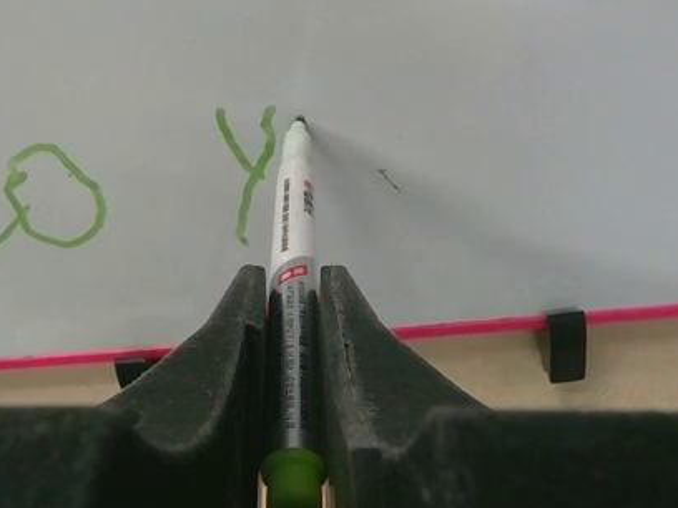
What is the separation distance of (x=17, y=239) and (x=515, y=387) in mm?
195

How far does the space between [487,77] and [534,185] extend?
41mm

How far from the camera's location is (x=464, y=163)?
0.228 meters

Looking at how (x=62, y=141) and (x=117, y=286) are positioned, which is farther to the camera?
(x=117, y=286)

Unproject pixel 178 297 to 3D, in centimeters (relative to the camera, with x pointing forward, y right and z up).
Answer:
(26.0, -5.8, -1.6)

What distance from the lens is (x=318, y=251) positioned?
24.8 cm

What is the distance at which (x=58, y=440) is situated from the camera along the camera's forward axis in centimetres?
3.3

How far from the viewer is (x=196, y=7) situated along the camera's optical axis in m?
0.197

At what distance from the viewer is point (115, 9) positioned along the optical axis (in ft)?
0.645

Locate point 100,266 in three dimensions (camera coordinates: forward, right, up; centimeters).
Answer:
(25.2, -8.5, -0.4)

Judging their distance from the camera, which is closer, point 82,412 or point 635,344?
point 82,412

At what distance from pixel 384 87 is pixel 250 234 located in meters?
0.069

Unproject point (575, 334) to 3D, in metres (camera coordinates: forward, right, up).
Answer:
(0.261, 0.083, -0.028)

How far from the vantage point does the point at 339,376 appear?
90 millimetres

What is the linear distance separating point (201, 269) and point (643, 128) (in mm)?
151

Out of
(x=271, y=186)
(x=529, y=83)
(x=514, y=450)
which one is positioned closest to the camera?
(x=514, y=450)

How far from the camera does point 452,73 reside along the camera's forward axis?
209 millimetres

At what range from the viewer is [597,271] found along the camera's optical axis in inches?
9.96

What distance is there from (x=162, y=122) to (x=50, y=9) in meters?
0.045

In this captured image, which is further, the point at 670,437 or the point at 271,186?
the point at 271,186

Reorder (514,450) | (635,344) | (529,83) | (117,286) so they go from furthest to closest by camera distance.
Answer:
(635,344) > (117,286) > (529,83) > (514,450)

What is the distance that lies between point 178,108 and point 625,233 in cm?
15.1

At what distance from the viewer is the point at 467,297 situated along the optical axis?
0.260 m
